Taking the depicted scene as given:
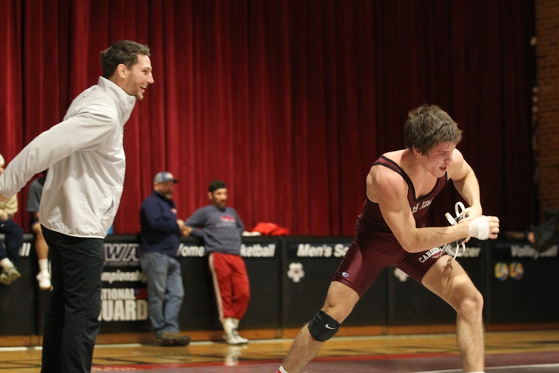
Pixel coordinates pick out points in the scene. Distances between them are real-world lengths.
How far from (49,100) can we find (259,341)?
13.2ft

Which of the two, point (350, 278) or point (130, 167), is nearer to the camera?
point (350, 278)

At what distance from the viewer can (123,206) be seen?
17.8 m

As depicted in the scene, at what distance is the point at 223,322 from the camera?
1511cm

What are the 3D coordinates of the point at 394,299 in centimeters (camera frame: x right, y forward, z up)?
(140, 1710, -138)

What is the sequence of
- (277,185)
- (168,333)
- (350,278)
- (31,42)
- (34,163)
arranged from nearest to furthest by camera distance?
(34,163), (350,278), (168,333), (31,42), (277,185)

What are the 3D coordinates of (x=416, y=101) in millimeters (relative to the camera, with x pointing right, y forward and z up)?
(2107, 21566, 1313)

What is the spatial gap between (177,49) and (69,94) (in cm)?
205

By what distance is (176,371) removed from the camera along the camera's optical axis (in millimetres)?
10134

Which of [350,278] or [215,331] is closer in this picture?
[350,278]

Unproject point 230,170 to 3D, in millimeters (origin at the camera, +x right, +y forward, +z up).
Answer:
(-677, 19361, 215)

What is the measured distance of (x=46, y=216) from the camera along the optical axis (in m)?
6.39

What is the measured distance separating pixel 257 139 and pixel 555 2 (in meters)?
5.69

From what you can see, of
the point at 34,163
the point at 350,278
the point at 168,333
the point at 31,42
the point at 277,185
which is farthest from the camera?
the point at 277,185

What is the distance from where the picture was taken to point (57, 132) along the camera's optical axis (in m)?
6.14

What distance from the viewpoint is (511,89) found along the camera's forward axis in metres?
22.6

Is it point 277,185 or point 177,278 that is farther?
point 277,185

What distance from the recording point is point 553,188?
72.4ft

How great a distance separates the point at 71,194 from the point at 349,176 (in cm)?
1476

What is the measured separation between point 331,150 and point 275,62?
1629 mm

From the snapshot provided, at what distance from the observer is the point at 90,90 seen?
21.7 feet

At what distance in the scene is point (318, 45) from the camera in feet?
67.4

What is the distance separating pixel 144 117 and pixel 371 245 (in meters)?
10.6
